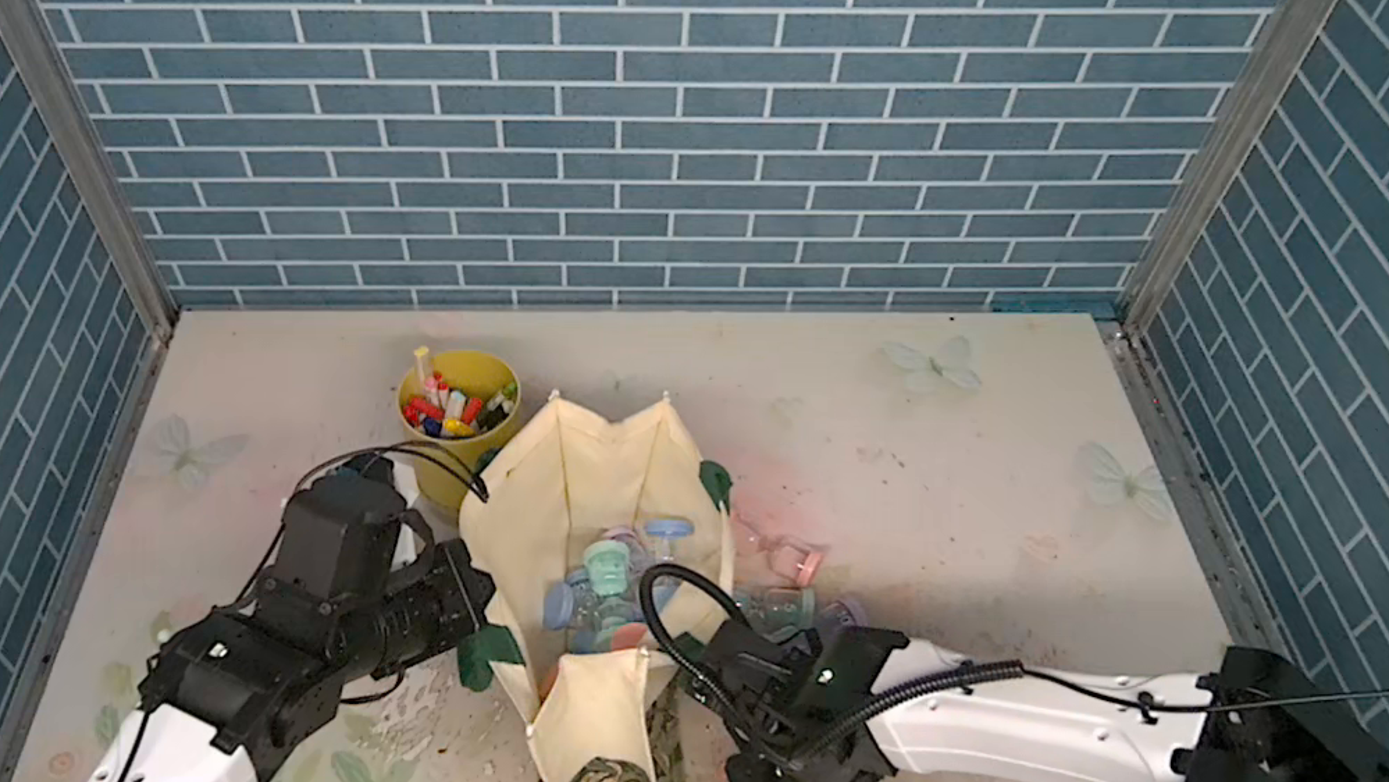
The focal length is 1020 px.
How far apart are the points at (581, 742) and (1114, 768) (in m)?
0.392
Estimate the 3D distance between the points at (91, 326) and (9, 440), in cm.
19.9
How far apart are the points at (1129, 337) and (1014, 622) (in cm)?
48.4
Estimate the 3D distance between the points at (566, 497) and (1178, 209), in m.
0.764
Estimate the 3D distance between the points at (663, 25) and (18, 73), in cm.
62.2
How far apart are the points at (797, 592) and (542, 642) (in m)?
0.246
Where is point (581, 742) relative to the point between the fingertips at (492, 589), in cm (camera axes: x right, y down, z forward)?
6.8, 11.4, -0.8
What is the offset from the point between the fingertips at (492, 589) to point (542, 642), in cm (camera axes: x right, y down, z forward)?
2.9, 7.3, 14.1
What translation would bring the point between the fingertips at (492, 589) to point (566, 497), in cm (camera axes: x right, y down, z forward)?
4.8, -5.2, 19.3
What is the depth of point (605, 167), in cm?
111.3
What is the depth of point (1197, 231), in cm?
116.2
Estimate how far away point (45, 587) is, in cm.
103.7
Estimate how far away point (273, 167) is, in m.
1.112
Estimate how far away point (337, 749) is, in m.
0.894
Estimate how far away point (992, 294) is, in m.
1.270
